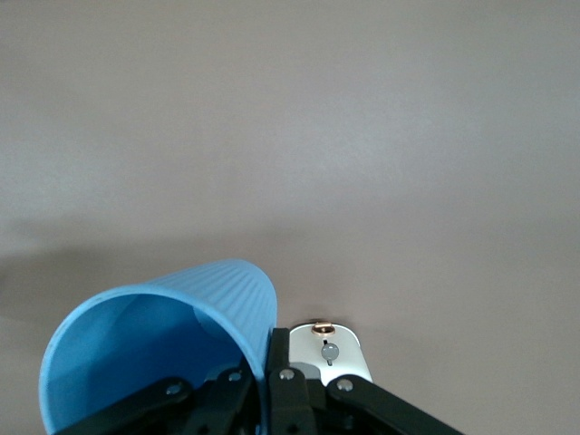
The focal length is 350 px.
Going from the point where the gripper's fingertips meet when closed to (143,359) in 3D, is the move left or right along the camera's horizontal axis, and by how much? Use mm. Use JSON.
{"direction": "left", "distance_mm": 66}

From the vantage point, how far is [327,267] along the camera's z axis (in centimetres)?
61.4

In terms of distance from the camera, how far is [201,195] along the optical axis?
23.77 inches

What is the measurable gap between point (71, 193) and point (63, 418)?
57.2 centimetres

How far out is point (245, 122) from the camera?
1.931 feet

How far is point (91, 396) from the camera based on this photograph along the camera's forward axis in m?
0.15

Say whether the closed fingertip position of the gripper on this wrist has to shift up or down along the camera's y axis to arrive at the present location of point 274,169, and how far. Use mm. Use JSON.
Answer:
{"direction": "up", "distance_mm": 143}

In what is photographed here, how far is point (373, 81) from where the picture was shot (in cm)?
57.7

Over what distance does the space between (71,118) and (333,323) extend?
57.7cm

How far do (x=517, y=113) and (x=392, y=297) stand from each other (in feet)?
1.23

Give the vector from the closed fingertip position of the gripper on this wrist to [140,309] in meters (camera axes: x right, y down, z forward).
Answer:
(-0.068, -0.013, 0.016)

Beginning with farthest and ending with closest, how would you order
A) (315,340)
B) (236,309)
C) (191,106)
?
(191,106)
(315,340)
(236,309)

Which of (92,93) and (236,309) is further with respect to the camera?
(92,93)

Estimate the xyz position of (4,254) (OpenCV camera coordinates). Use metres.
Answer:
(-0.516, 0.063, 0.622)

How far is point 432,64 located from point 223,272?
1.809 feet

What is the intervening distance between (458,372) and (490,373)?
5.9 centimetres

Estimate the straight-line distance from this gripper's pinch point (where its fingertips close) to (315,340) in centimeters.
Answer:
40.9

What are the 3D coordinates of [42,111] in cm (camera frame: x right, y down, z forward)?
(-42.7, -18.3, 59.2)

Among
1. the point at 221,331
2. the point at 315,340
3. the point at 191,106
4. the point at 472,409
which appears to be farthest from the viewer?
the point at 472,409

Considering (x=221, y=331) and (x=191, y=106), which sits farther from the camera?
(x=191, y=106)

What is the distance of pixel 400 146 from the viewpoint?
58.8 centimetres

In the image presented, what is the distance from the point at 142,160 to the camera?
1.965 feet

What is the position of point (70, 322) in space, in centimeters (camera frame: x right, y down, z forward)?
(-8.4, 3.9, 13.2)

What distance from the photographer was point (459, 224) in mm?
601

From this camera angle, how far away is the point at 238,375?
11.7 centimetres

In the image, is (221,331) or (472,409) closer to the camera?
(221,331)

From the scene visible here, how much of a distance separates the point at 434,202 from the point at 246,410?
0.56 meters
